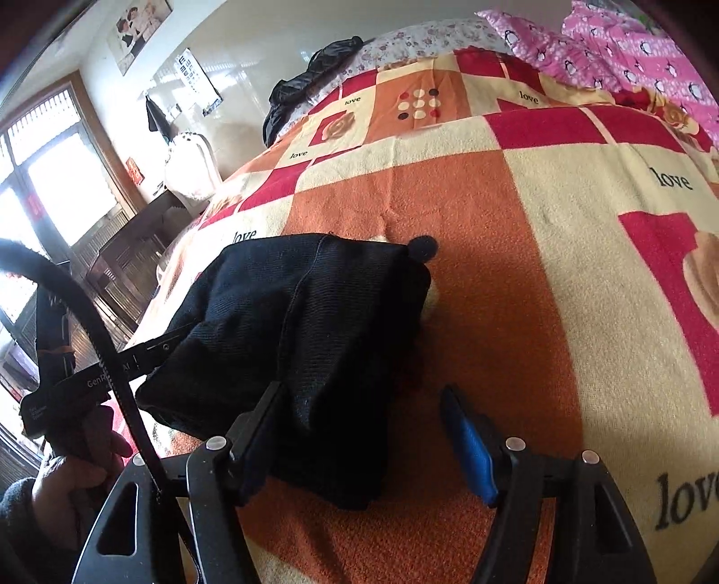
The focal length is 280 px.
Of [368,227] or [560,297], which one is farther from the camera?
[368,227]

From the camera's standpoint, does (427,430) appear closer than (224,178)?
Yes

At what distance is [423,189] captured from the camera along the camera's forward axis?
0.232m

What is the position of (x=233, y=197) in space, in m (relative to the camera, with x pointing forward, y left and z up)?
(0.646, 0.343, 0.321)

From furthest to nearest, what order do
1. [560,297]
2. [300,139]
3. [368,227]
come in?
[300,139] > [368,227] > [560,297]

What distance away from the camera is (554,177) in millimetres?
170

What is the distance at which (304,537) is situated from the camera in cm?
9.8

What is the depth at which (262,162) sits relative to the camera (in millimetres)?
705

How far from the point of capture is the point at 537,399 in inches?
3.89

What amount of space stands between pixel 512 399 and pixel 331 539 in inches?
4.03

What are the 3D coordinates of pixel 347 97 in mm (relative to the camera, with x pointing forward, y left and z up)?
(685, 42, 702)

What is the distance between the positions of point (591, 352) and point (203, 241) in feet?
1.706

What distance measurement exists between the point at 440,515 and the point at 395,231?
0.205m

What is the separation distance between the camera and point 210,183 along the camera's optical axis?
1.373 m

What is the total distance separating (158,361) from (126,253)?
6.132 ft

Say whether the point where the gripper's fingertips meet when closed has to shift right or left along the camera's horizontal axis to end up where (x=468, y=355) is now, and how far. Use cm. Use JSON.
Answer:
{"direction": "right", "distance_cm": 5.3}

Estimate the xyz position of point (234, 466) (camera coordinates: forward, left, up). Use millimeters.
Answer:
(62, 34, -41)

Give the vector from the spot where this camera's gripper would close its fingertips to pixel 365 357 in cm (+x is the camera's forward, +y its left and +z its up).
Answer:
(-1.5, -0.1, 1.9)

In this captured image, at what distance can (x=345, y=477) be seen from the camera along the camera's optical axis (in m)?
0.100

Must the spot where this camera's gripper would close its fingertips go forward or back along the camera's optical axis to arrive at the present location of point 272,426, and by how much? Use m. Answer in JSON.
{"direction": "back", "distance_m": 0.040}

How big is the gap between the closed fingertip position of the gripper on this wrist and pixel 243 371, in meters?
0.061

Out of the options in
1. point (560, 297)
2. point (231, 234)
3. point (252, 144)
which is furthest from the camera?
point (252, 144)

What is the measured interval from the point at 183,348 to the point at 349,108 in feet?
2.685

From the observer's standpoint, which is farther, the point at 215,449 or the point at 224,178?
the point at 224,178

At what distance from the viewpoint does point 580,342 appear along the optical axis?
0.341ft

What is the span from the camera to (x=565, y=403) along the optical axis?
0.297 feet

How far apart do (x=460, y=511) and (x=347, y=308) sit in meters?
0.101
